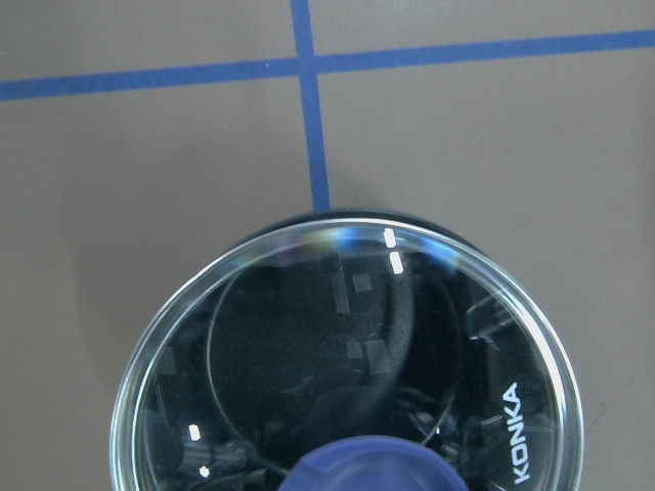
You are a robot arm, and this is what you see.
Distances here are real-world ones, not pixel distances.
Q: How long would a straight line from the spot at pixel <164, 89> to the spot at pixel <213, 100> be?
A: About 27 millimetres.
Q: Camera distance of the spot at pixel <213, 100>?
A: About 264 millimetres.
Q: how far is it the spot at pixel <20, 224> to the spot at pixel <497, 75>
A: About 283 millimetres.
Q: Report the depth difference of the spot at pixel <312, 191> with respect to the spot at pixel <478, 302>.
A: About 52 millimetres.
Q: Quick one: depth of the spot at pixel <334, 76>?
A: About 269 millimetres.
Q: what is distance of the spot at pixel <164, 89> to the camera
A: About 262 millimetres.
